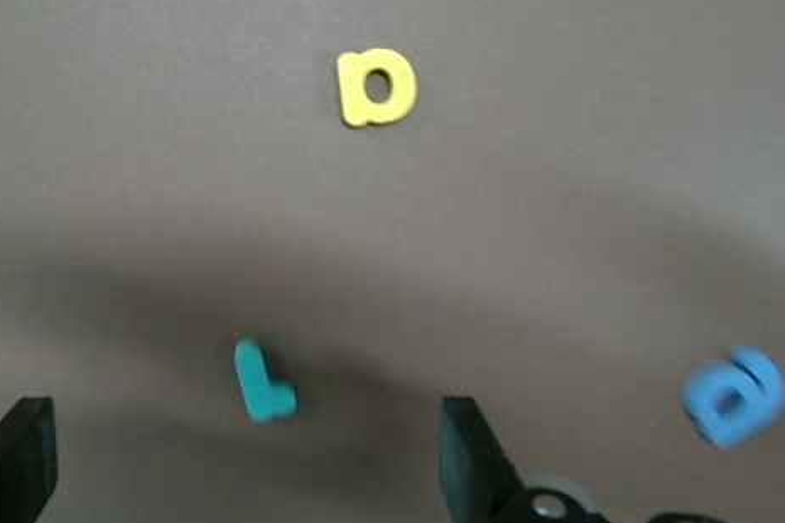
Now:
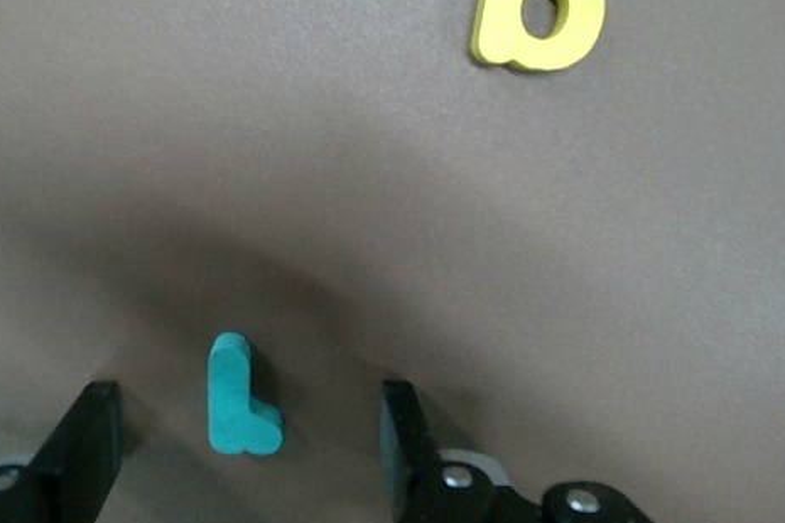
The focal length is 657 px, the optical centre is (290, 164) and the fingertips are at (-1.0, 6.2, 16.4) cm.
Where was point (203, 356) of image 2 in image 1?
[231, 357]
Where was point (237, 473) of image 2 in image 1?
[273, 433]
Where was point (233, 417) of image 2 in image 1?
[260, 394]
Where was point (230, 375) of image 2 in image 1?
[251, 367]
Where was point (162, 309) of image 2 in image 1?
[197, 322]
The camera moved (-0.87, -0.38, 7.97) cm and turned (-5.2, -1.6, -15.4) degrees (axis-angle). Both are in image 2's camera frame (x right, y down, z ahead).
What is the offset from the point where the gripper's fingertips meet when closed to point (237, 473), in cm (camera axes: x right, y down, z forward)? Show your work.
Match in image 1: (273, 433)
Lens distortion: small
Without the rotation = (273, 433) rotated by (5.2, 1.6, 15.4) degrees = (231, 355)
Shift in y = 355 - 473 = -118 px
Pixels from centre = 355 - 164 = 191 px
Depth = (focal length × move down - pixels from centre × move ahead) / shift = (657 × (-0.38) - 191 × 7.97) / (-118) = (-249.66 - 1522.27) / (-118) = -1771.93 / (-118) = 15.0 cm
Right of the camera = (x - centre x) × depth / focal length = (237 - 290) × 15.0 / 657 = -1.2 cm
Down from the camera = (y - centre y) × depth / focal length = (473 - 164) × 15.0 / 657 = 7.1 cm
Offset = (right, down, depth) - fingertips = (-1.2, 7.1, 15.0) - (-1.0, 6.2, 16.4) = (-0.2, 0.9, -1.4) cm
Between the fingers? yes
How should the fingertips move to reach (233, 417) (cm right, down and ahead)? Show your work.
Match in image 1: (260, 394)
Lens distortion: small
Without the rotation = (260, 394) rotated by (5.2, 1.6, 15.4) degrees = (228, 316)
Shift in y = 316 - 417 = -101 px
Pixels from centre = 316 - 164 = 152 px
Depth = (focal length × move down - pixels from centre × move ahead) / shift = (657 × (-0.38) - 152 × 7.97) / (-101) = (-249.66 - 1211.44) / (-101) = -1461.1 / (-101) = 14.5 cm
Right of the camera = (x - centre x) × depth / focal length = (233 - 290) × 14.5 / 657 = -1.3 cm
Down from the camera = (y - centre y) × depth / focal length = (417 - 164) × 14.5 / 657 = 5.6 cm
Offset = (right, down, depth) - fingertips = (-1.3, 5.6, 14.5) - (-1.0, 6.2, 16.4) = (-0.3, -0.6, -1.9) cm
Between the fingers? yes
